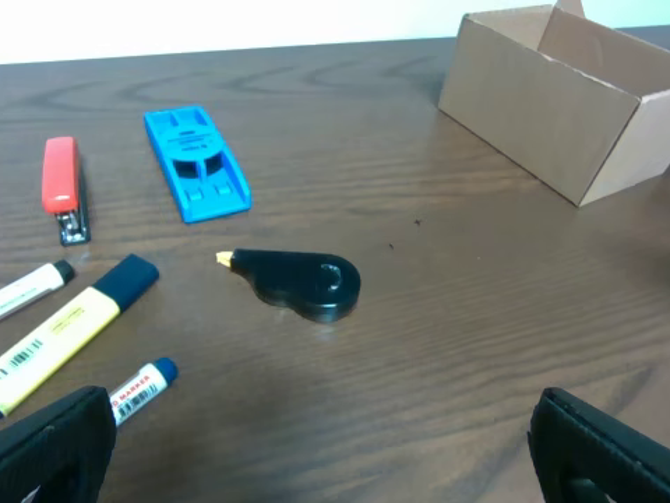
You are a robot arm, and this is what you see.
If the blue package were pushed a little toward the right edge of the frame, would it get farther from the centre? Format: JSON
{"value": "no"}
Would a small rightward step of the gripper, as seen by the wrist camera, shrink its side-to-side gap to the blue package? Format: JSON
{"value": "no"}
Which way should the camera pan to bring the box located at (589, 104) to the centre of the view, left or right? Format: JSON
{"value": "right"}
